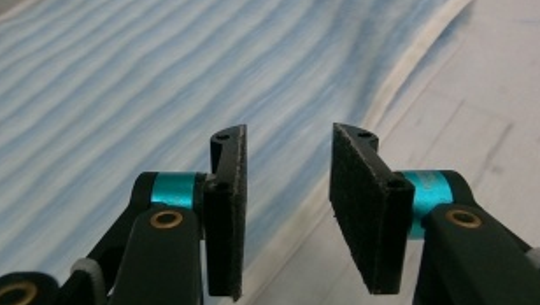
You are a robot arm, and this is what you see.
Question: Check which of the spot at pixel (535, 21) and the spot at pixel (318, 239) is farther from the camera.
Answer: spot at pixel (535, 21)

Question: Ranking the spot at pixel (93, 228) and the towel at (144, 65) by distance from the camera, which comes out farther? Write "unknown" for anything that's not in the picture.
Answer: towel at (144, 65)

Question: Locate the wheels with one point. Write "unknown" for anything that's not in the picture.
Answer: unknown

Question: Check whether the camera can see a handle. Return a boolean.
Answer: False

